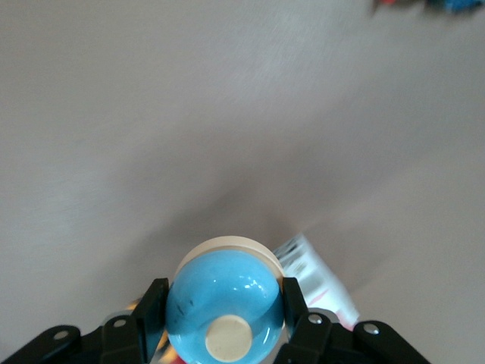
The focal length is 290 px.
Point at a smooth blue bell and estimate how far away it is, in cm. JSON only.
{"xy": [222, 309], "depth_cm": 12.3}
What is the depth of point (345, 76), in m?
0.228
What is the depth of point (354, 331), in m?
0.105
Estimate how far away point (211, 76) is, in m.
0.231
